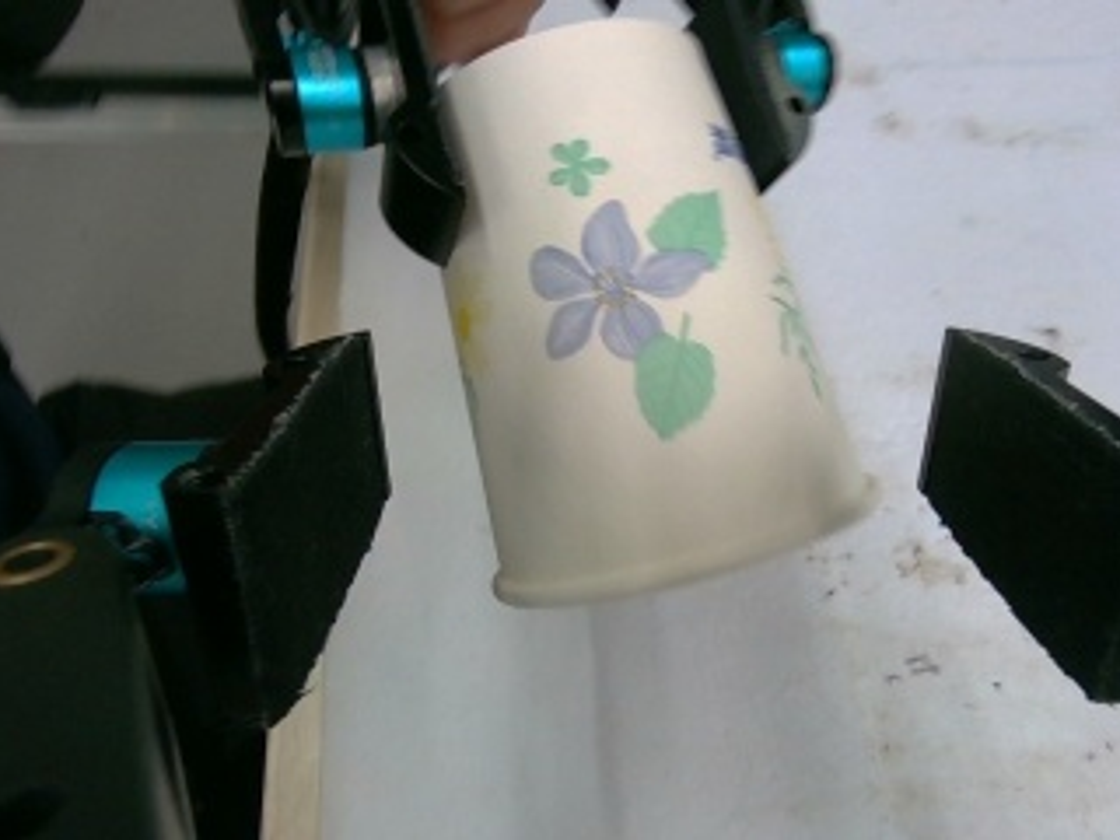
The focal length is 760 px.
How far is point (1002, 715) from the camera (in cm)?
20.5
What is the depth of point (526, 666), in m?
0.205
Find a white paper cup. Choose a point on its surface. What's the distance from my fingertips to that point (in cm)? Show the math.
Where the fingertips would meet: at (654, 463), depth ≈ 11.2 cm
White paper cup: at (670, 463), depth ≈ 10.6 cm
Ahead = object depth - fingertip depth = 10.6 - 11.2 = -0.6 cm
Right of the fingertips ≈ 0.2 cm
Down from the fingertips ≈ 0.0 cm
Distance = √(ahead² + right² + down²) = √((-0.6)² + 0.2² + 0.0²) = 0.6 cm
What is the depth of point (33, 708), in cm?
5.2
